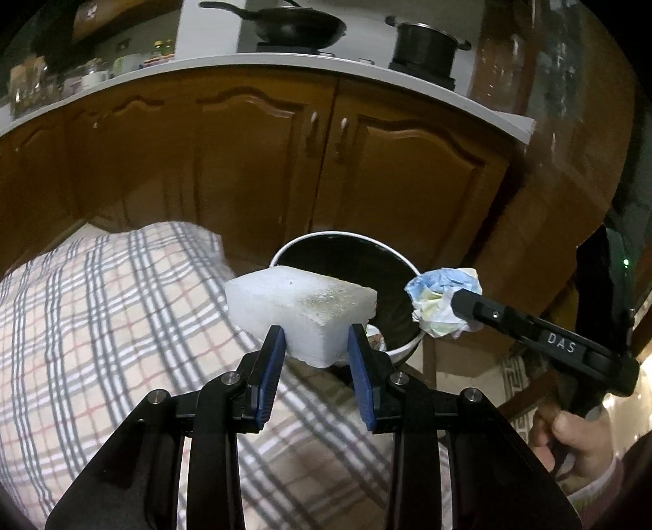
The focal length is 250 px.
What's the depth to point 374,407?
6.6 cm.
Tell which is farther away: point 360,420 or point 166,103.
Point 166,103.
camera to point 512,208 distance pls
50.8 cm.
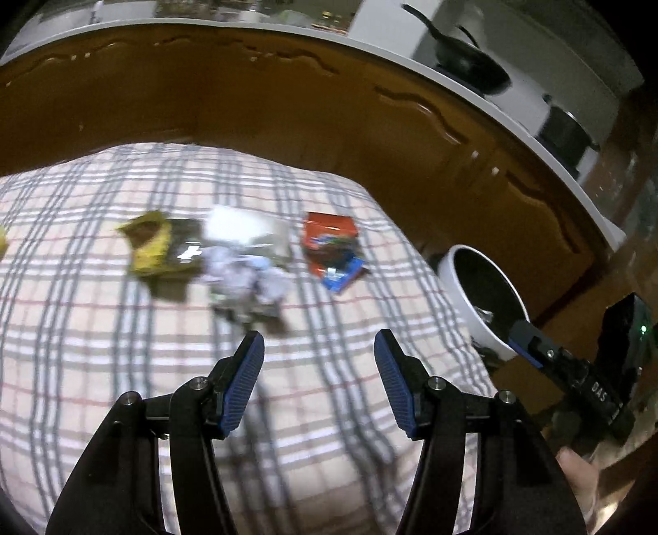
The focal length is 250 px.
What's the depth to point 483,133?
48.6 cm.
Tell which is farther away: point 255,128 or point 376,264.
Point 255,128.
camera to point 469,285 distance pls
41.7 cm.
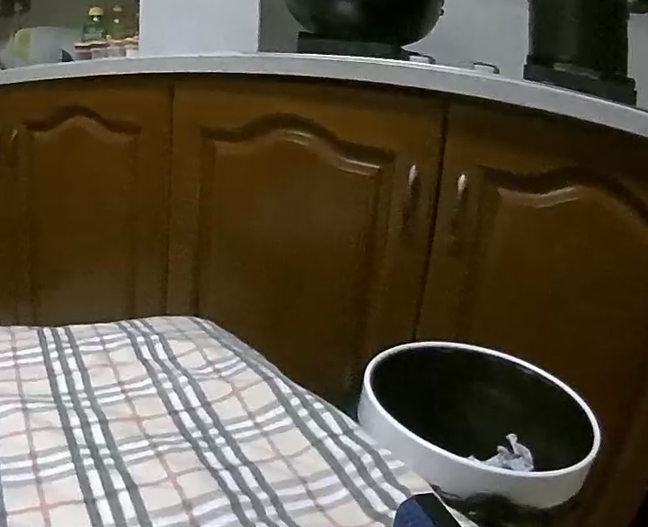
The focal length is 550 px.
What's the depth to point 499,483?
32.1 cm.
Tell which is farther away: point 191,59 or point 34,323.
Point 34,323.
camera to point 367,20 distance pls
96.0 cm.
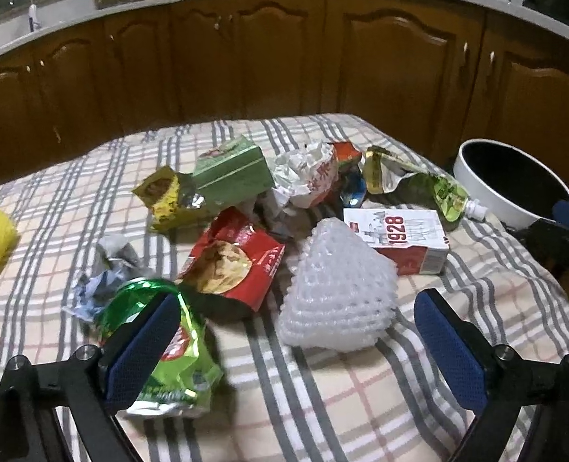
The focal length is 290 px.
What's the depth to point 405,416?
13.8 cm.
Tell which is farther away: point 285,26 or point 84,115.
Point 84,115.
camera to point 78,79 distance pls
91.1 cm.
